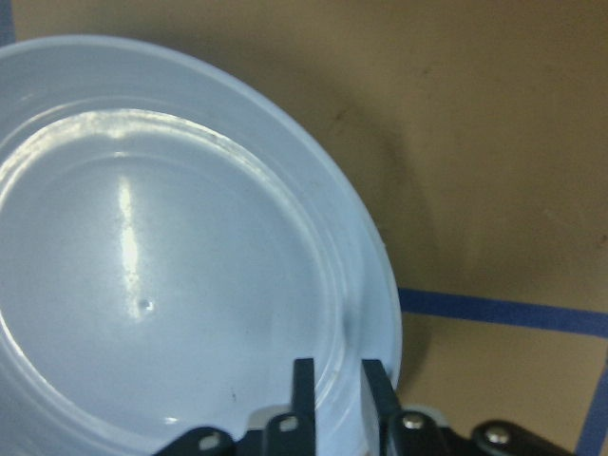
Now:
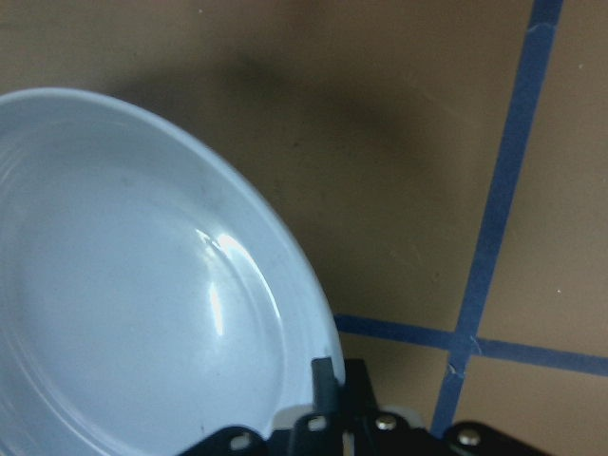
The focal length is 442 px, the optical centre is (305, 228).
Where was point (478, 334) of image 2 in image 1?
out of view
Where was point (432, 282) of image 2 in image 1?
[597, 250]
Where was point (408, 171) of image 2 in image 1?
[576, 101]
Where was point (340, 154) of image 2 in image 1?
[485, 81]
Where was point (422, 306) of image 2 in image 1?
[580, 282]
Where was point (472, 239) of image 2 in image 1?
out of view
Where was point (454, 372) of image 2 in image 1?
out of view
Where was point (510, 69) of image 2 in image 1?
out of view
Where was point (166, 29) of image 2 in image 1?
out of view
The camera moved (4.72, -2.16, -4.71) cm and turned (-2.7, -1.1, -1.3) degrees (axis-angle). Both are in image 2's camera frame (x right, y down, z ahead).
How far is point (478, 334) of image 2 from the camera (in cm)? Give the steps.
In image 1: out of view, so can't triangulate
Estimated depth ≈ 20.4 cm
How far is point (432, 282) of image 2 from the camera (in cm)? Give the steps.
In image 1: (597, 250)
Lens distortion: small
Corrected for the turn = (597, 250) rotated by (2.7, 1.1, 1.3) degrees = (609, 236)
Shift in x = 609 - 432 = 177 px
Pixels from centre = 609 - 305 = 304 px
Depth = (focal length × move right - pixels from centre × move ahead) / shift = (442 × 4.72 - 304 × (-4.71)) / 177 = (2086.24 - (-1431.84)) / 177 = 3518.08 / 177 = 19.9 cm
